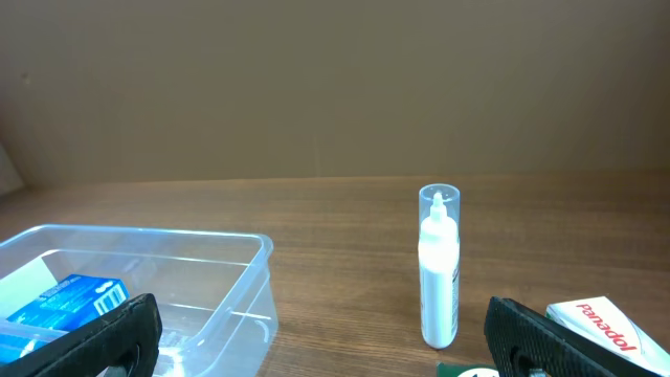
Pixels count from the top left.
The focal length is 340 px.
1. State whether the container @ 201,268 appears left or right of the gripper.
Left.
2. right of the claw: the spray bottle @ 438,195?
Yes.
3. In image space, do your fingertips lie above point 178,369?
Yes.
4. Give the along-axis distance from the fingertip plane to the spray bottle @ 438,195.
6.1 inches.
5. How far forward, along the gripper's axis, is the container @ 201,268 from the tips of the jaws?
8.2 inches.
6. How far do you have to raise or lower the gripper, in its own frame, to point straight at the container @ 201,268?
5.8 inches down.
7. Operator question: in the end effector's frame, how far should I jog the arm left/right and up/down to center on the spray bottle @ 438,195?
3.0 inches right / 1.5 inches down.
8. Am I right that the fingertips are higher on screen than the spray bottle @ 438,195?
No.
